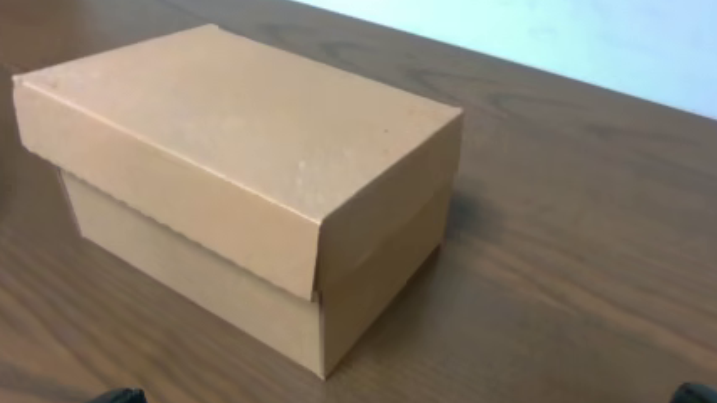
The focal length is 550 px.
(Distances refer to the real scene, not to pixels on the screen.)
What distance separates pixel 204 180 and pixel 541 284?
216 mm

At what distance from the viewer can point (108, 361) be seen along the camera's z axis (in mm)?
284

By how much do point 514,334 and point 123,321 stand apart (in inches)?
8.60

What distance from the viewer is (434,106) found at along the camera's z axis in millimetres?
304

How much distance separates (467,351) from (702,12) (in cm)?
43.7

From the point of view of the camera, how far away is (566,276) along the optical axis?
1.128 feet

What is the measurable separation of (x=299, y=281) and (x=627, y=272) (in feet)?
0.774

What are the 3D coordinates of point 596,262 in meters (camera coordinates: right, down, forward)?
(0.162, 0.041, 0.355)

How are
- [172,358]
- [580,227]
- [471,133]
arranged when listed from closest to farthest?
1. [172,358]
2. [580,227]
3. [471,133]

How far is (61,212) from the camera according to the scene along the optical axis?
379 mm

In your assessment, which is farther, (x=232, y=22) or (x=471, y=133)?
(x=232, y=22)

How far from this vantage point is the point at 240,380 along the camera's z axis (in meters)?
0.277

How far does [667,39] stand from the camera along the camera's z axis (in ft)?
1.750

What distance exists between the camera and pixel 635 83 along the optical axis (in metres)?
0.568

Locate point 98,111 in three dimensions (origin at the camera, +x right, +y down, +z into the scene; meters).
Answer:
(-0.122, -0.042, 0.269)

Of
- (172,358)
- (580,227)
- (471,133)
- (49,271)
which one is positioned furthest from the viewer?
(471,133)

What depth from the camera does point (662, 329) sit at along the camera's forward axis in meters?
0.308

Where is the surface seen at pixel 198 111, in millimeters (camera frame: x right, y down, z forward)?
(-77, -44, 276)

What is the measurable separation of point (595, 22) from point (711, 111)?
5.96 inches

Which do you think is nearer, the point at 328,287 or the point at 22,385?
the point at 328,287

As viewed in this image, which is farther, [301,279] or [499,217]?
[499,217]

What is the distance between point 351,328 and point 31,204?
0.822 feet

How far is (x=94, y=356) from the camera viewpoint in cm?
28.7
